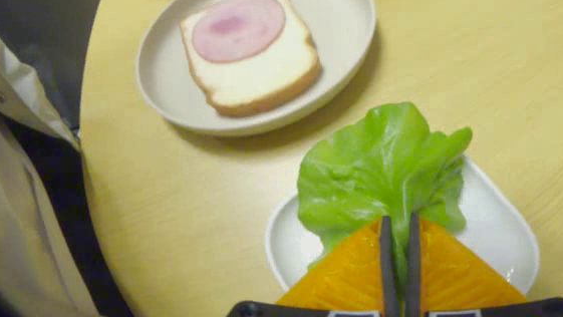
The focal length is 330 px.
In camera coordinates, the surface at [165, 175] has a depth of 24.3 centimetres.
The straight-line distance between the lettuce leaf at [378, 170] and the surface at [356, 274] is 6.4 centimetres.
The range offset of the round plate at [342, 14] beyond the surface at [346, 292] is 15.2 centimetres.
